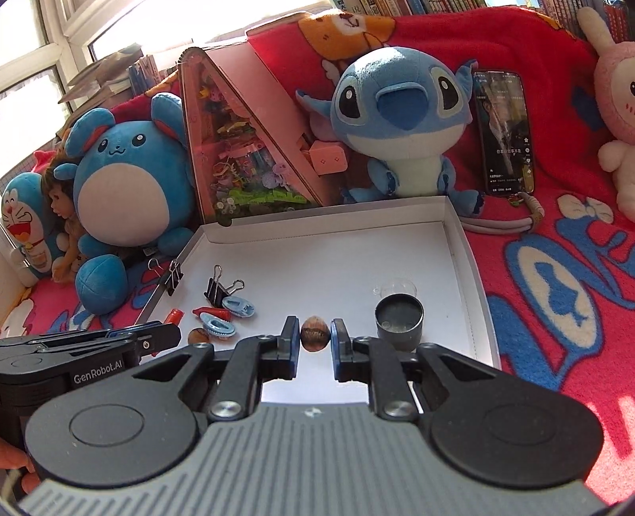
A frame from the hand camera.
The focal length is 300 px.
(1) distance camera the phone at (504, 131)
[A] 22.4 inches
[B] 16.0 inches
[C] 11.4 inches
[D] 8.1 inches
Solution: [C]
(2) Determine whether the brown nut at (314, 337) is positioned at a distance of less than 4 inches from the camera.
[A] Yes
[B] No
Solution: [B]
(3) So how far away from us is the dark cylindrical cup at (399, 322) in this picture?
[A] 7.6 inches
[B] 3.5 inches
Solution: [A]
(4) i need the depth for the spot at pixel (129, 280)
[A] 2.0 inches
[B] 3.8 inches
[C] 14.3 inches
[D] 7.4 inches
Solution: [C]
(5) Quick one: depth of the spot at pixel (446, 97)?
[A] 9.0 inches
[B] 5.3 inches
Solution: [A]
